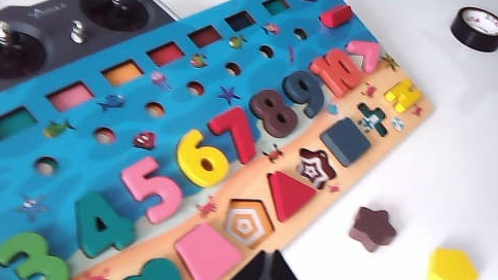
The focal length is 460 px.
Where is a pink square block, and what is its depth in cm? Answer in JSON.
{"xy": [208, 254], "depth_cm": 30.8}
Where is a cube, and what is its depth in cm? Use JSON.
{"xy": [346, 140], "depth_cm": 40.5}
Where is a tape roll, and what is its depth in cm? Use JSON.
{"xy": [477, 28], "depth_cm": 61.2}
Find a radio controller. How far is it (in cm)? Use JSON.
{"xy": [49, 24], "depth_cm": 36.5}
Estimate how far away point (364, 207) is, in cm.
37.7
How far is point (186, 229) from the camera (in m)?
0.316
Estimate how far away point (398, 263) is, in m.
0.369
